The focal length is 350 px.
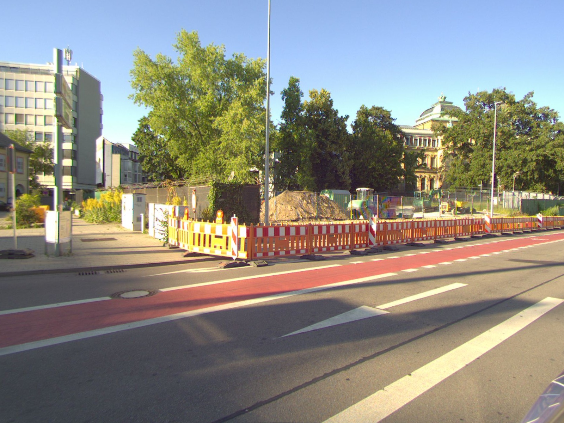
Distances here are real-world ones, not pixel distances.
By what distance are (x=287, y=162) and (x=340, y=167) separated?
26.1ft

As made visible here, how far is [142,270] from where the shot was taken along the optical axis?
8.64 metres

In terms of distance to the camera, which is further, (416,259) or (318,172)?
(318,172)

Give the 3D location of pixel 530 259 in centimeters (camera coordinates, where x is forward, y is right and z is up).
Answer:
(1063, 754, -139)

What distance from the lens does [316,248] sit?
1135 centimetres

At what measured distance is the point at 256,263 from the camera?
9403 millimetres

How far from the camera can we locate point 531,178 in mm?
59371

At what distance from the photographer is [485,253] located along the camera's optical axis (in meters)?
11.9

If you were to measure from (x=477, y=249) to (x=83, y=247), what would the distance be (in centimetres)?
1413

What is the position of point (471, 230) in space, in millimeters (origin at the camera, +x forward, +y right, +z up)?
(19372, 10504, -1005)

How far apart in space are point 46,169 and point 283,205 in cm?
5613

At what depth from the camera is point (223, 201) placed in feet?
51.8

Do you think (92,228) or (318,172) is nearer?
(92,228)

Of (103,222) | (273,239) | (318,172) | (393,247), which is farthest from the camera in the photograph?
(318,172)

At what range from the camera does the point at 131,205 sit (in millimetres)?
17709

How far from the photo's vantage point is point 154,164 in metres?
50.1

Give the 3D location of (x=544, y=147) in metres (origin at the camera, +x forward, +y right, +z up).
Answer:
(60.14, 45.16, 10.65)

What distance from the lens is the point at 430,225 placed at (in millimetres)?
16383

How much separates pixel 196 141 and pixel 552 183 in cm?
6337

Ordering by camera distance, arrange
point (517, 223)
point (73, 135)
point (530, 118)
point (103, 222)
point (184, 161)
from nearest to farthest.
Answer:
point (103, 222) < point (517, 223) < point (184, 161) < point (530, 118) < point (73, 135)

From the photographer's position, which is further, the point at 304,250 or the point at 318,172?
the point at 318,172

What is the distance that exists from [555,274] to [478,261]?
214 centimetres

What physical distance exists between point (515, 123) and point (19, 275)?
72732 mm
